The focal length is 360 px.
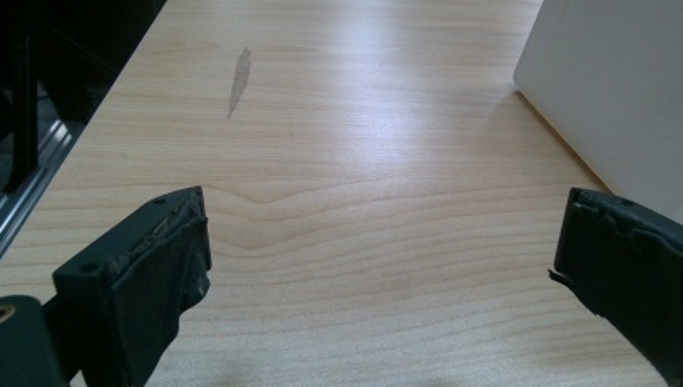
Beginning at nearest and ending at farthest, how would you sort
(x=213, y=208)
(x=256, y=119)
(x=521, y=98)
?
(x=213, y=208) → (x=256, y=119) → (x=521, y=98)

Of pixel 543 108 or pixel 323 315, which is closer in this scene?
pixel 323 315

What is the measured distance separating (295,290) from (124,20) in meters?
1.18

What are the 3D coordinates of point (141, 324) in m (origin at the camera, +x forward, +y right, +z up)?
(0.063, -0.035, -0.023)

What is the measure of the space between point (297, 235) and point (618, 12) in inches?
7.66

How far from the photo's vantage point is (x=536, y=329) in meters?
0.13

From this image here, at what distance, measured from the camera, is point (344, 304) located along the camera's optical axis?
0.13 metres

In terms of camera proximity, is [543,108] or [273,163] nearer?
[273,163]

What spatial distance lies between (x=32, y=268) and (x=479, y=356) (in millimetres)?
160

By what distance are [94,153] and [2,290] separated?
0.244ft

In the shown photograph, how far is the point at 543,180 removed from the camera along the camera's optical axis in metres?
0.20

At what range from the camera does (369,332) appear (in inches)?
4.91

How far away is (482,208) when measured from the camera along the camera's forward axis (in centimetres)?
17.5

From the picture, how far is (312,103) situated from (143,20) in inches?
40.99

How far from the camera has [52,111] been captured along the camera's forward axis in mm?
1132

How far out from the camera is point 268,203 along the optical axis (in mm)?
164

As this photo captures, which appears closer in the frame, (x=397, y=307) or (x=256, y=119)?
(x=397, y=307)

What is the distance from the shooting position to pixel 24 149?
90.6cm

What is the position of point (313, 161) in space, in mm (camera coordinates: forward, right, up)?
(187, -14, 16)

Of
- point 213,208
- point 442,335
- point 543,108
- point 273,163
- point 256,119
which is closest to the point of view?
point 442,335

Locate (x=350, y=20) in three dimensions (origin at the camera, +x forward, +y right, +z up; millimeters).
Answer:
(334, 9, 159)

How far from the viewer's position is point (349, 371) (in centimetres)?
11.5

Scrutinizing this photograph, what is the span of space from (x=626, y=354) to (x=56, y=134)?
4.491ft
